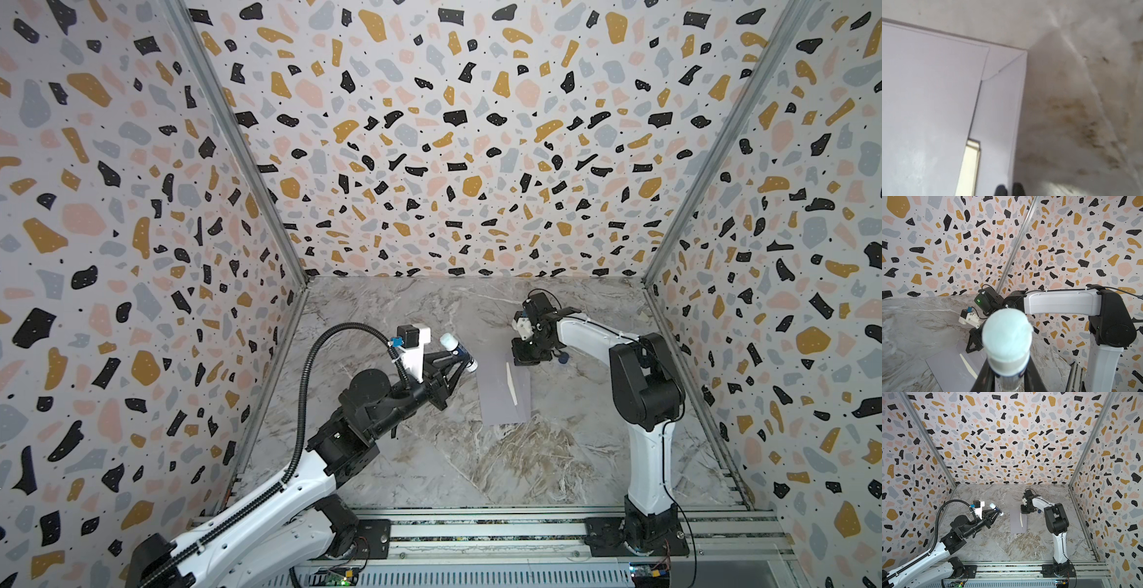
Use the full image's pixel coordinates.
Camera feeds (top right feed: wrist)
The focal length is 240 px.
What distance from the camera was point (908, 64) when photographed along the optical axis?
10.8cm

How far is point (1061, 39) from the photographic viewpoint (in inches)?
3.37

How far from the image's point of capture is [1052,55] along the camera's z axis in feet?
0.290

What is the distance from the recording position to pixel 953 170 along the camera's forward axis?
119 mm

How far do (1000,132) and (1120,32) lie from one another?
0.060m

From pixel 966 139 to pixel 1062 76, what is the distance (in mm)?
51

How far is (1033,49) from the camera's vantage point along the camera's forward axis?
0.295 feet

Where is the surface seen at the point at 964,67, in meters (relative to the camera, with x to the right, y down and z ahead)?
(-0.020, -0.012, 0.100)

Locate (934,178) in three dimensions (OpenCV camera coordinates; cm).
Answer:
(-3.9, 3.6, 12.4)

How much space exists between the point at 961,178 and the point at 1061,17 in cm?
8.3

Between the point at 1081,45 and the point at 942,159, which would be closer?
the point at 1081,45

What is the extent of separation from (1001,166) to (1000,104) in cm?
2.7

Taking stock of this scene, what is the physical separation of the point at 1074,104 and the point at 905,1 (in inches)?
3.18

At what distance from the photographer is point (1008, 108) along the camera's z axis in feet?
0.330

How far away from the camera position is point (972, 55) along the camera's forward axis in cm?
9.7

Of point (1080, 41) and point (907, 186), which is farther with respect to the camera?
point (907, 186)

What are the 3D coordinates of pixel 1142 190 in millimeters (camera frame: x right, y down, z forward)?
(49, 32, 96)

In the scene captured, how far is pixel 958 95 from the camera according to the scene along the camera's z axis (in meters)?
0.105

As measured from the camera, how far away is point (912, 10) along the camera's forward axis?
3.87 inches

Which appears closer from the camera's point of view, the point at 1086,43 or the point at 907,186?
the point at 1086,43

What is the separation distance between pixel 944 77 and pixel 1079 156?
64 mm
